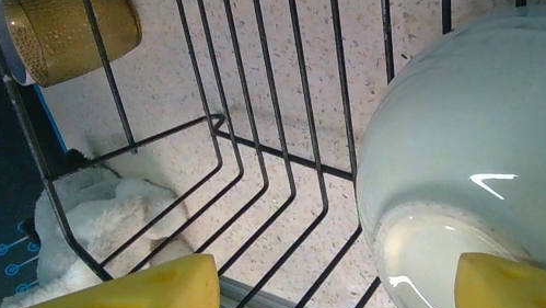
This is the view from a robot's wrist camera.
fingertips to the white bowl @ x=525, y=134: 5cm
